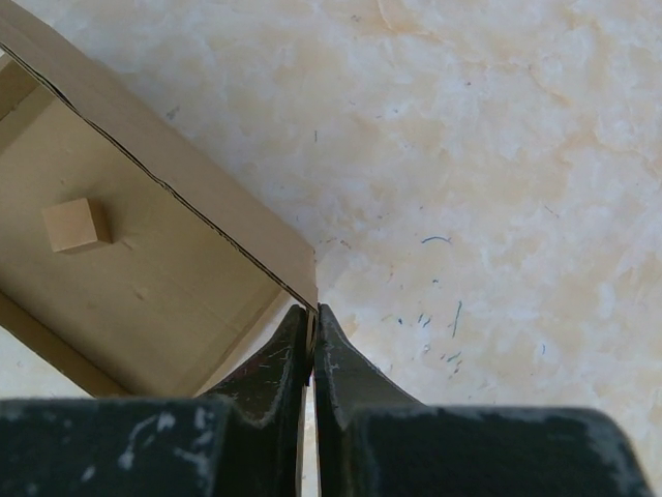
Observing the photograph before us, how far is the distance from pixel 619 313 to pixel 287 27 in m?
0.300

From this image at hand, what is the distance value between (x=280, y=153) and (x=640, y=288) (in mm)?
269

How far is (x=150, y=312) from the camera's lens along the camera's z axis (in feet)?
0.893

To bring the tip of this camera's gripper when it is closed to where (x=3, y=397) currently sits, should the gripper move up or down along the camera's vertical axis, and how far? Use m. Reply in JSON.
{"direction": "down", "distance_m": 0.069}

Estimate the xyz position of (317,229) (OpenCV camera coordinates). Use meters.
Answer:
(-0.009, -0.012, 0.289)

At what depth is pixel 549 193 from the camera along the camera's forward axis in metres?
0.310

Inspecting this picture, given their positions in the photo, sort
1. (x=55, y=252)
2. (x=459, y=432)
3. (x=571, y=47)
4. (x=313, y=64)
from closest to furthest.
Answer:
(x=459, y=432), (x=55, y=252), (x=313, y=64), (x=571, y=47)

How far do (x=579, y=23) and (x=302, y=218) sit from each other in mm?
239

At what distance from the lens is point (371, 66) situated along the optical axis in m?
0.295

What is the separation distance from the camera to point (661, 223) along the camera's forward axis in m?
0.321

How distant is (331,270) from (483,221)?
0.356 feet

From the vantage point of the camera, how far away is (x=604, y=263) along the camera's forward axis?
0.315m

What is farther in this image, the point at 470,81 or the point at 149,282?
the point at 470,81

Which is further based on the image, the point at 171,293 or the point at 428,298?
the point at 428,298

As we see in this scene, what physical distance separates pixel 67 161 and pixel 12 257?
66 millimetres

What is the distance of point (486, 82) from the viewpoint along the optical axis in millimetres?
305

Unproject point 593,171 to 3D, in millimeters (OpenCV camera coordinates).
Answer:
(184, -54, 314)

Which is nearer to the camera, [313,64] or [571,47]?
[313,64]

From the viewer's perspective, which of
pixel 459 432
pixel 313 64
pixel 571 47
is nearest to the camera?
pixel 459 432

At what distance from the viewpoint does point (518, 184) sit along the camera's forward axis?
1.007ft

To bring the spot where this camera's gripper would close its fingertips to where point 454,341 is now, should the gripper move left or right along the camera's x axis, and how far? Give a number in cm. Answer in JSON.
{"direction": "right", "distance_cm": 8.9}

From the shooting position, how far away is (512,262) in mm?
306

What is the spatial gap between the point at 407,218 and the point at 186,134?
0.495ft

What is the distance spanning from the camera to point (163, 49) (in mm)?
278

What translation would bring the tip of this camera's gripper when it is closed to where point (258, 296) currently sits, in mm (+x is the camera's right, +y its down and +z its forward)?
(-39, 9, 132)

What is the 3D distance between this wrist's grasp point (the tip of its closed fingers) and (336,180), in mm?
157

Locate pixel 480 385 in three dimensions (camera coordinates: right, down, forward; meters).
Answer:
(0.101, 0.092, 0.301)
